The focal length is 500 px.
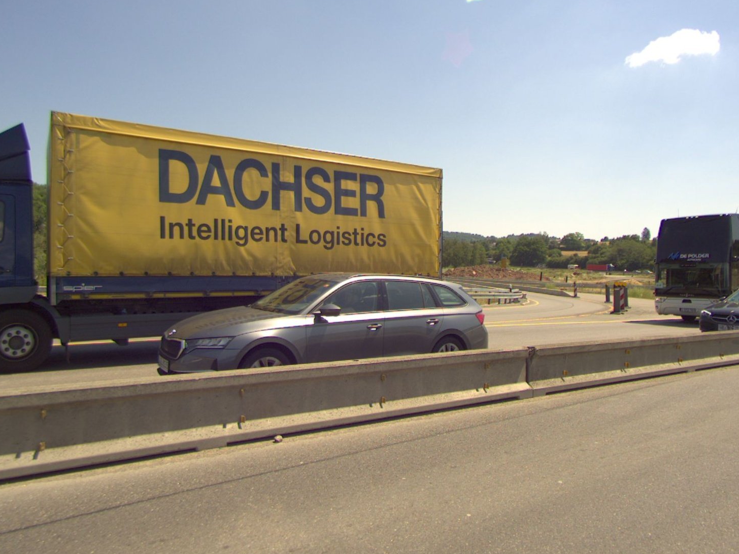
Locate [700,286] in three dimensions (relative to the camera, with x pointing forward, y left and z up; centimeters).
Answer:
(1840, -1165, -31)

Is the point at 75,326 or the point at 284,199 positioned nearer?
the point at 75,326

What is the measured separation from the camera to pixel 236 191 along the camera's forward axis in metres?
8.32

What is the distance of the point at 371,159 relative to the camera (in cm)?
992

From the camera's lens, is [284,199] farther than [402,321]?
Yes

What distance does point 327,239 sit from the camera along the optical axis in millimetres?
9338

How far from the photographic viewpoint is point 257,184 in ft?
28.0

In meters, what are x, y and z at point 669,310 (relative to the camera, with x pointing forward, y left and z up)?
(19.96, -11.50, -1.24)

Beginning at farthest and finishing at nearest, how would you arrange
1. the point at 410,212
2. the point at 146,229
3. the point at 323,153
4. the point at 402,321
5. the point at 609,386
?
the point at 410,212 → the point at 323,153 → the point at 146,229 → the point at 609,386 → the point at 402,321

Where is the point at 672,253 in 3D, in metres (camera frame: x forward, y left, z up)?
(19.74, -11.48, 0.84)

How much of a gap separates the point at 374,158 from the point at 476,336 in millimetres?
4268

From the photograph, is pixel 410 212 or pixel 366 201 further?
pixel 410 212

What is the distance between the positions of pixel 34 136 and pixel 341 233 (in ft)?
16.9

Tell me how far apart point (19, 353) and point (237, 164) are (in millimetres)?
4244

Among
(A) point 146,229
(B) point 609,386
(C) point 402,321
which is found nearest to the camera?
(C) point 402,321

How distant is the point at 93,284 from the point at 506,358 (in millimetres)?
5903

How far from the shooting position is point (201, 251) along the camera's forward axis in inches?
314

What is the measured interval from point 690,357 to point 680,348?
0.29 metres

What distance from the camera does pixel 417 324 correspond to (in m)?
6.58

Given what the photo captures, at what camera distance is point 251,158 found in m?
8.47

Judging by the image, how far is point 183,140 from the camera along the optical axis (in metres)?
7.86

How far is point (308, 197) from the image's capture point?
9.11m

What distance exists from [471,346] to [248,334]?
3.26 m
